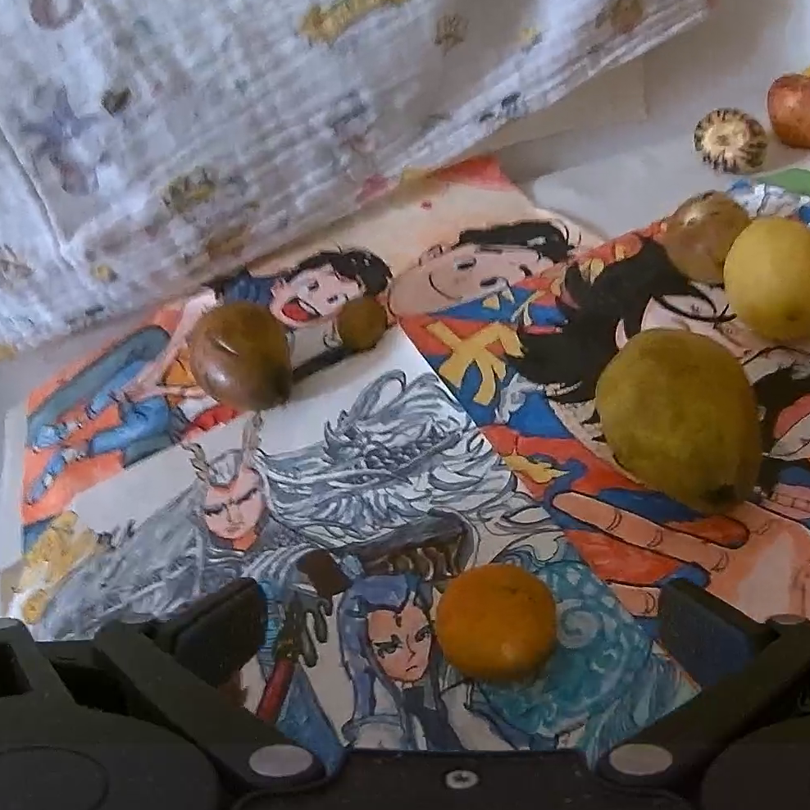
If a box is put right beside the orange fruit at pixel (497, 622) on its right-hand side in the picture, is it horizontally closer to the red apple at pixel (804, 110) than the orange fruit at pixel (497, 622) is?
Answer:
yes
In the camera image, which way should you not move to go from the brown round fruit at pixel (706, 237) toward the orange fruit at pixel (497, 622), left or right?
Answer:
right
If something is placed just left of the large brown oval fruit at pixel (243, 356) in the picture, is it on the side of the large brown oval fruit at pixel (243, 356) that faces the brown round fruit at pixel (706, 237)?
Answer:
no
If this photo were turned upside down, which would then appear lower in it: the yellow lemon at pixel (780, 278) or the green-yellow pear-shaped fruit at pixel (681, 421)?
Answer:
the yellow lemon
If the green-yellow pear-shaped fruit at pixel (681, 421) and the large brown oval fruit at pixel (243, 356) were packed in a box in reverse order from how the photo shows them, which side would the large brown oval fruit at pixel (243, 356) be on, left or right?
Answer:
right
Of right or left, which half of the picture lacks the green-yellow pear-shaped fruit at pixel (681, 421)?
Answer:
left
